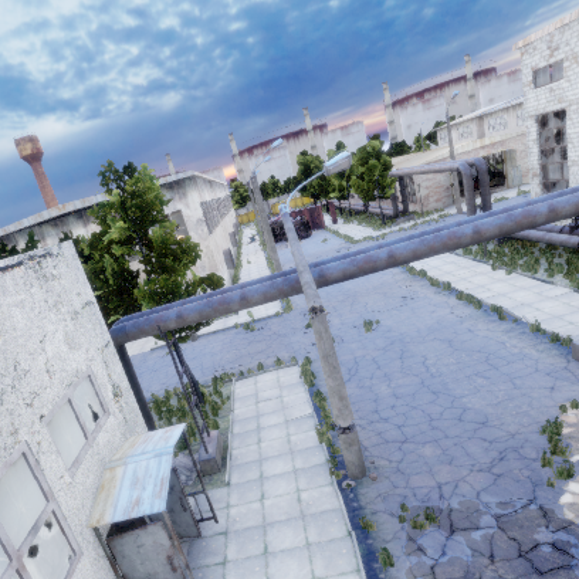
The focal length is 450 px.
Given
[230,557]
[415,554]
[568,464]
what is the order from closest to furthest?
[415,554], [230,557], [568,464]

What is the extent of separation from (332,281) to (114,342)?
641 cm

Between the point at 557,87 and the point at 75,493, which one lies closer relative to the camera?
the point at 75,493

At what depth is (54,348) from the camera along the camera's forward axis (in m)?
8.59

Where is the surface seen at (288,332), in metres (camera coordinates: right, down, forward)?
(-0.15, 2.55, 25.43)

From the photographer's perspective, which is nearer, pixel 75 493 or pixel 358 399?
pixel 75 493

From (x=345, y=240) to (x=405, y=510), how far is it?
40.5 meters

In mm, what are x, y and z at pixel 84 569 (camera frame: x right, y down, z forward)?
(-3655, 5016, 7106)

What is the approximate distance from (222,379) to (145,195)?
29.2 feet

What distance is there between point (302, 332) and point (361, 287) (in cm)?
750

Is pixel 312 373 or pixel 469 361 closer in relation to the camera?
pixel 469 361

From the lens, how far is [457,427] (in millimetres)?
13315

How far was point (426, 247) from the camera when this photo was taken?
12.8 m

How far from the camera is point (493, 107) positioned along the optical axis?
290ft

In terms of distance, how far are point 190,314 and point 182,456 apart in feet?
19.0

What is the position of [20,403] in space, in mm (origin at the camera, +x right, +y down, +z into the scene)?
(-4500, 1905, 6883)

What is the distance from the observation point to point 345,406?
38.3 feet

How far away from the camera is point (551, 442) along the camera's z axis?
11.2 meters

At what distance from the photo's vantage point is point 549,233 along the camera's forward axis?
26447 mm

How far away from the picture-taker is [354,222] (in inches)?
2490

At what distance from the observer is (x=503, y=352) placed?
56.6ft

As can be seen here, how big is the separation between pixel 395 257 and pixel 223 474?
8132 mm

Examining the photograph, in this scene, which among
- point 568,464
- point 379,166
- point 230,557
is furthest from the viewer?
point 379,166
